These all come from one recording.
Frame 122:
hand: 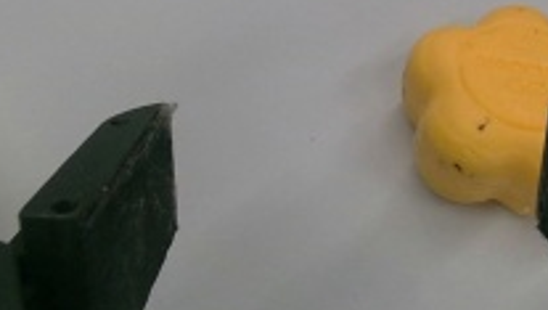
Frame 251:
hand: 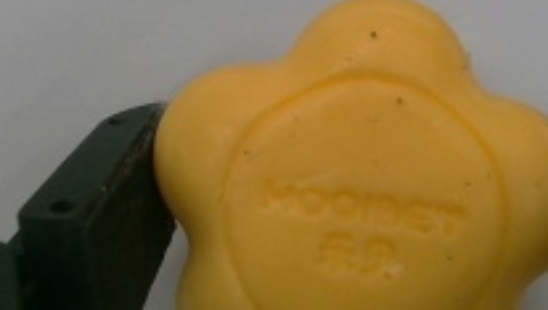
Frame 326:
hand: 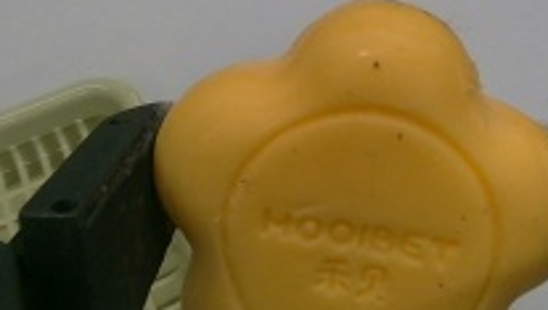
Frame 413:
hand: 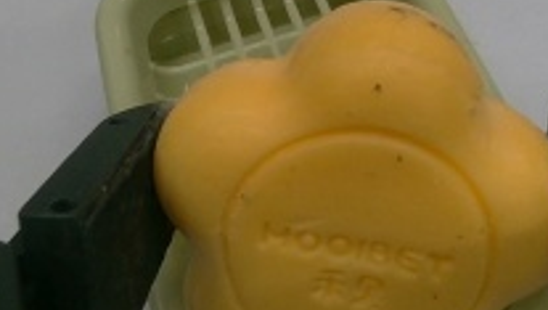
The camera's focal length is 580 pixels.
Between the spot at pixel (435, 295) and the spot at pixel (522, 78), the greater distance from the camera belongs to the spot at pixel (522, 78).
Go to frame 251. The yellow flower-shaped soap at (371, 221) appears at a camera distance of 7 centimeters.
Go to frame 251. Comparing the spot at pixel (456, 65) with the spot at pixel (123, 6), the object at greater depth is the spot at pixel (123, 6).
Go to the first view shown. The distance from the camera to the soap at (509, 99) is 15 centimeters.
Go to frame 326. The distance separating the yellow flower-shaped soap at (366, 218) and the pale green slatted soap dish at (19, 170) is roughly 19 centimeters.
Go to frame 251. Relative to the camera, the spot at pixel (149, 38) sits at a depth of 14 centimeters.
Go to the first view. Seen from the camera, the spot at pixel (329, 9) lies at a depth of 22 centimeters.
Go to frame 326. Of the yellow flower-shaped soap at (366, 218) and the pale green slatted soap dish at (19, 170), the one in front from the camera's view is the yellow flower-shaped soap.
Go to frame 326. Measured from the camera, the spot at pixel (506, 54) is 27 centimeters away.
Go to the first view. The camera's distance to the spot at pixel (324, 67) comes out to 21 centimeters.
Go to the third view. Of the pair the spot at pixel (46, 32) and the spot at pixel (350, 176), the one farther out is the spot at pixel (46, 32).
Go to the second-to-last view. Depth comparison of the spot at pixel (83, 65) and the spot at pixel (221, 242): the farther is the spot at pixel (83, 65).
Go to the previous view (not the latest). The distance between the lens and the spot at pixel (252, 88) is 8 centimeters.
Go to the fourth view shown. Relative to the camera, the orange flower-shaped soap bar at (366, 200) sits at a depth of 7 centimeters.
